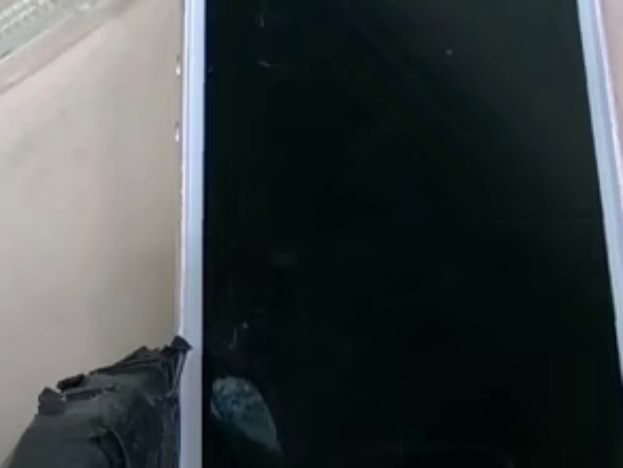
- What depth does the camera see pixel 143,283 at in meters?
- 0.116 meters
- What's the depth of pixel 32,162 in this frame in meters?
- 0.124 meters
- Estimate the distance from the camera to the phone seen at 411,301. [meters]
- 0.101 meters
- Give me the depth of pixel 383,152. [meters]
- 0.109 meters
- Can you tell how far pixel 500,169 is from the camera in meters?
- 0.107 meters
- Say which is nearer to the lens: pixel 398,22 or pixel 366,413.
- pixel 366,413
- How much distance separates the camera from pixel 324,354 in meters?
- 0.099 meters
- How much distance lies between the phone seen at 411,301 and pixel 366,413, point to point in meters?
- 0.015 meters
